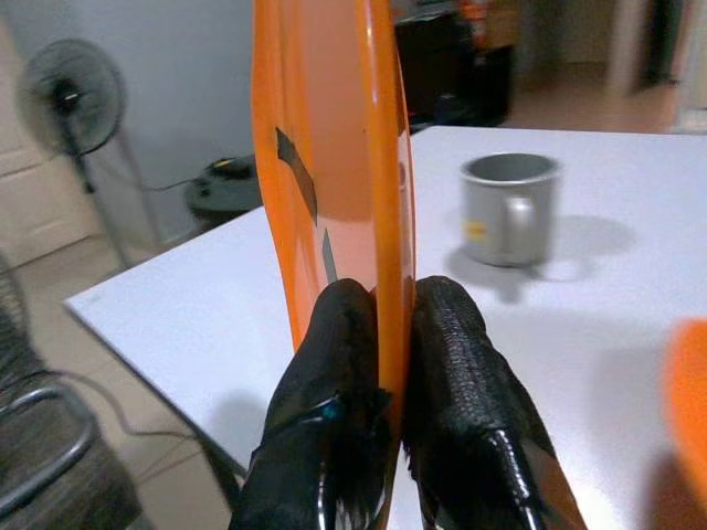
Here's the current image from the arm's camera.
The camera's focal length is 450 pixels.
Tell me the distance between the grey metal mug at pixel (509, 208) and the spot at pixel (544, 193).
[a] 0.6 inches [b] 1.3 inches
b
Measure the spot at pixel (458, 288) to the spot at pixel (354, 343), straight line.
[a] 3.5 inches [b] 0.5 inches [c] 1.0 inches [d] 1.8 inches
c
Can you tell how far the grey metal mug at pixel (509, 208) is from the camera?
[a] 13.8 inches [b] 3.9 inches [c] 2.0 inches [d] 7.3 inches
a
